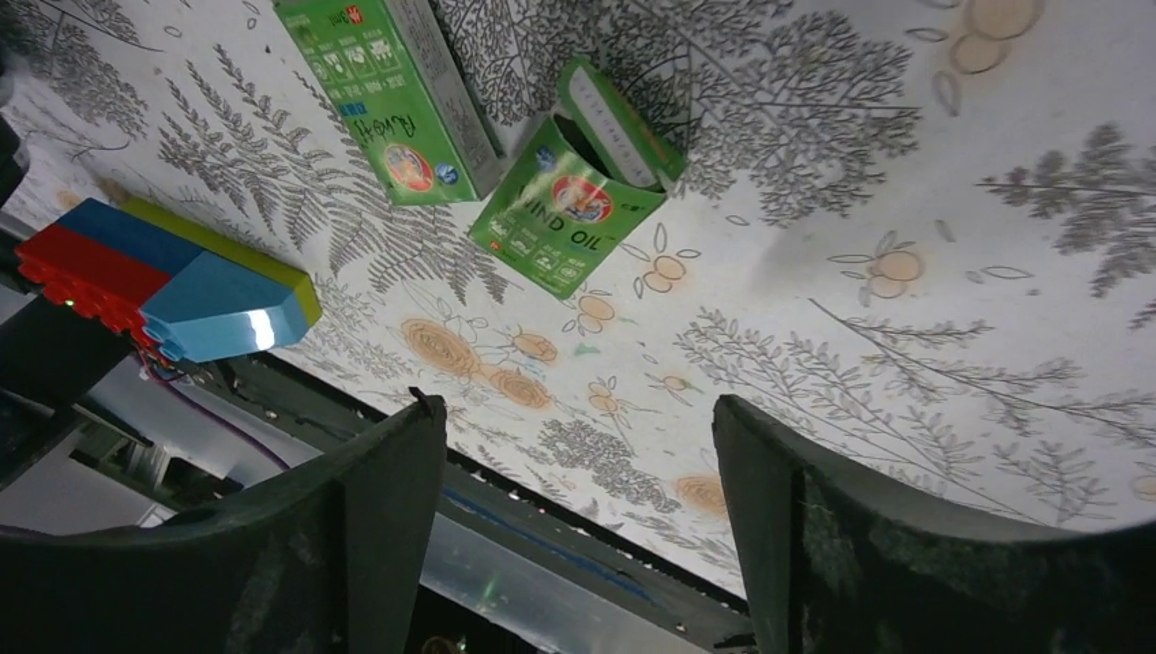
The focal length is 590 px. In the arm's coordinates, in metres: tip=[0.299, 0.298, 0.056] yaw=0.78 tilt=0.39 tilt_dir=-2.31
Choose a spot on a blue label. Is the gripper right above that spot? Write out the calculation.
Blue label: at (447, 173)
Going straight down, the gripper lands at: (647, 269)
Gap right in the picture ≈ -0.052 m
Gap up in the picture ≈ 0.034 m
Picture right, in the arm's axes = (cos(yaw), sin(yaw)) = (cos(0.78), sin(0.78)) = (0.711, 0.703)
Picture up, in the arm's axes = (-sin(yaw), cos(yaw)) = (-0.703, 0.711)
Move = gap right × picture right + gap up × picture up = -0.052 × (0.711, 0.703) + 0.034 × (-0.703, 0.711) = (-0.061, -0.012) m
New position = tip + move = (0.299, 0.298) + (-0.061, -0.012) = (0.238, 0.286) m
Length of the move = √((-0.061)² + (-0.012)²) = 0.062 m
Lined up (within 0.02 m)? 0.062 ≥ 0.02, so no
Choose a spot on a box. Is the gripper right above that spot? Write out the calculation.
Box: at (371, 44)
Going straight down, the gripper lands at: (647, 269)
Gap right in the picture ≈ -0.065 m
Gap up in the picture ≈ 0.067 m
Picture right, in the arm's axes = (cos(yaw), sin(yaw)) = (cos(0.78), sin(0.78)) = (0.711, 0.703)
Picture up, in the arm's axes = (-sin(yaw), cos(yaw)) = (-0.703, 0.711)
Move = gap right × picture right + gap up × picture up = -0.065 × (0.711, 0.703) + 0.067 × (-0.703, 0.711) = (-0.093, 0.002) m
New position = tip + move = (0.299, 0.298) + (-0.093, 0.002) = (0.206, 0.300) m
Length of the move = √((-0.093)² + 0.002²) = 0.093 m
Lined up (within 0.02 m)? 0.093 ≥ 0.02, so no
